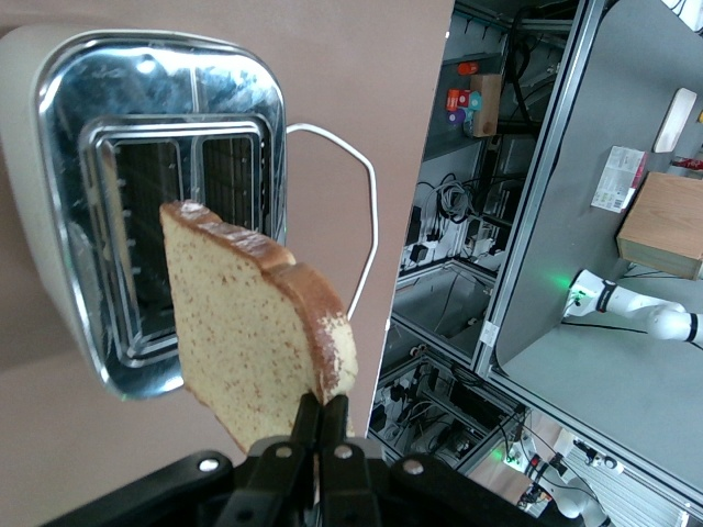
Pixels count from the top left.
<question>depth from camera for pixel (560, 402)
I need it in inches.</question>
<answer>60.1 inches</answer>
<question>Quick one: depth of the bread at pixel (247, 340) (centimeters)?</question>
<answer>17.7 centimeters</answer>
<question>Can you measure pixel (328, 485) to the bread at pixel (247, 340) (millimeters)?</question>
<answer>88 millimeters</answer>
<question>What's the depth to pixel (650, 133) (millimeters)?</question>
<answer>1776 millimeters</answer>
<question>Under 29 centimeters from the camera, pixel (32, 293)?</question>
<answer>no</answer>
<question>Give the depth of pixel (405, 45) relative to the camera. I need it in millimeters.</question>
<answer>617 millimeters</answer>
